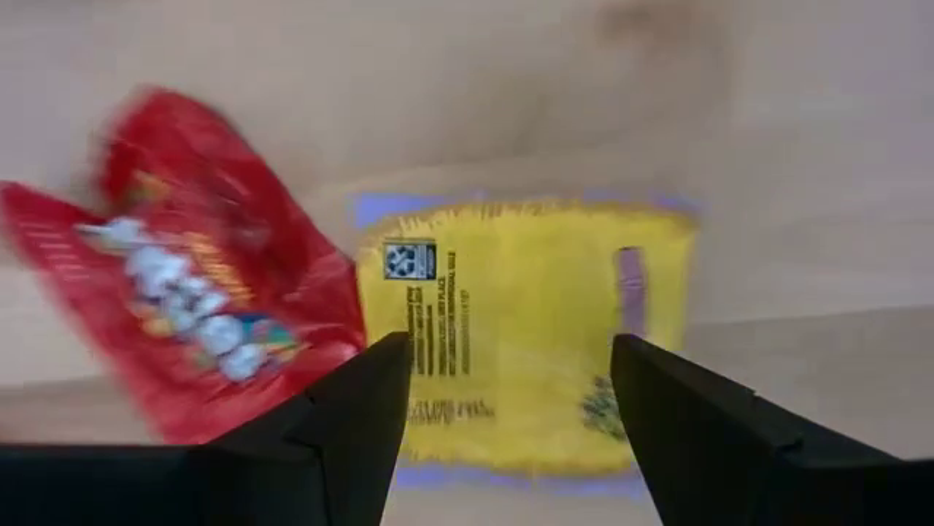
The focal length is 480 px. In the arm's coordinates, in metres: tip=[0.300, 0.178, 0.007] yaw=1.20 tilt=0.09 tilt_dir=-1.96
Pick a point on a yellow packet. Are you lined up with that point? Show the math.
Yellow packet: pixel (520, 344)
Spot straight below the gripper: (514, 325)
Error right in the picture ≈ 0.002 m
Error up in the picture ≈ -0.006 m
Picture right, in the arm's axes = (cos(yaw), sin(yaw)) = (cos(1.20), sin(1.20)) = (0.362, 0.932)
Picture up, in the arm's axes = (-sin(yaw), cos(yaw)) = (-0.932, 0.362)
Move = error right × picture right + error up × picture up = 0.002 × (0.362, 0.932) + (-0.006) × (-0.932, 0.362) = (0.006, 0.000) m
Goal = tip + move = (0.300, 0.178) + (0.006, 0.000) = (0.306, 0.178) m
Length of the move = √(0.006² + 0.000²) = 0.006 m
Lined up (within 0.02 m)? 0.006 < 0.02, so yes
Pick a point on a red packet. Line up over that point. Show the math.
Red packet: pixel (191, 316)
Spot straight below the gripper: (514, 325)
Error right in the picture ≈ -0.078 m
Error up in the picture ≈ 0.003 m
Picture right, in the arm's axes = (cos(yaw), sin(yaw)) = (cos(1.20), sin(1.20)) = (0.362, 0.932)
Picture up, in the arm's axes = (-sin(yaw), cos(yaw)) = (-0.932, 0.362)
Move = error right × picture right + error up × picture up = -0.078 × (0.362, 0.932) + 0.003 × (-0.932, 0.362) = (-0.031, -0.072) m
Goal = tip + move = (0.300, 0.178) + (-0.031, -0.072) = (0.269, 0.106) m
Length of the move = √((-0.031)² + (-0.072)²) = 0.078 m
Lined up already (within 0.02 m)? 0.078 ≥ 0.02, so no
